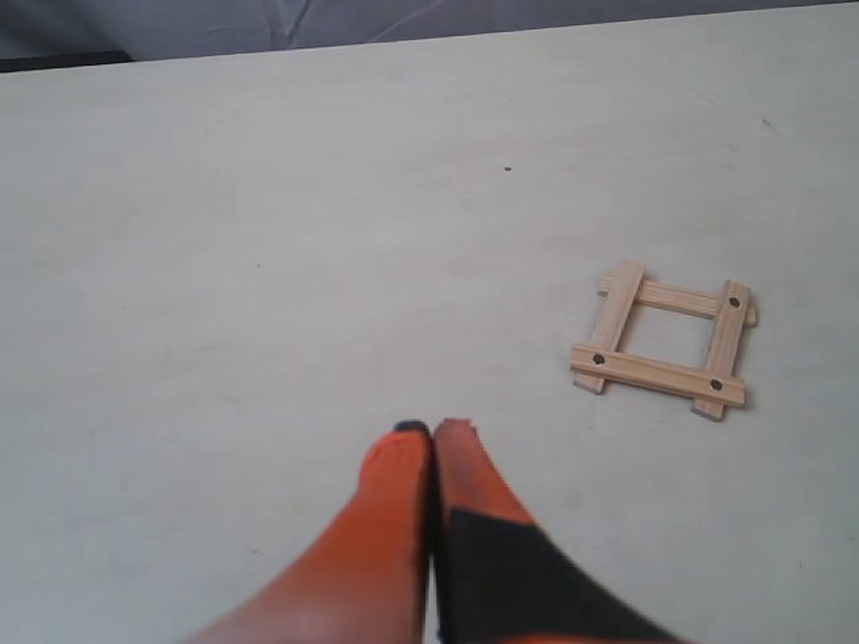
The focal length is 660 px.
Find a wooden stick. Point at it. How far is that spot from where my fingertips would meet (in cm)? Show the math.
Where the fingertips would meet: at (436, 468), depth ≈ 12.0 cm
Wooden stick: at (663, 376), depth ≈ 43.1 cm
Forward = object depth - fingertip depth = 43.1 - 12.0 = 31.1 cm
Right of the fingertips ≈ 15.2 cm
Down from the fingertips ≈ 2.3 cm
Total distance = √(forward² + right² + down²) = √(31.1² + 15.2² + 2.3²) = 34.7 cm
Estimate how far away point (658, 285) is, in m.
0.487
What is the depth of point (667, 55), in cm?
67.9
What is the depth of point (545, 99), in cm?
62.1
